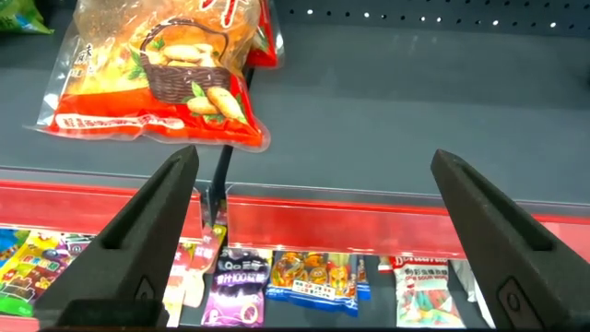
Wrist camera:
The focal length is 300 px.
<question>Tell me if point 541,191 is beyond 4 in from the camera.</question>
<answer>Yes.</answer>
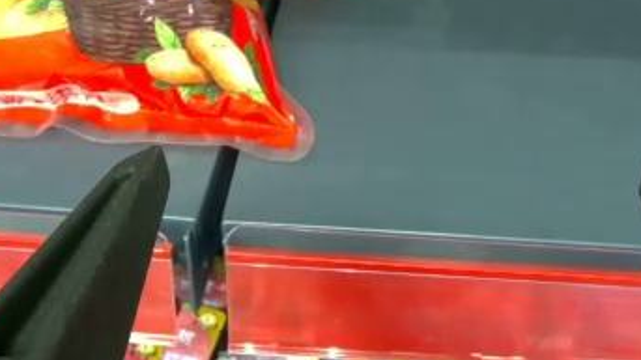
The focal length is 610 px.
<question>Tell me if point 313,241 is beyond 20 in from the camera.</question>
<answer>No.</answer>
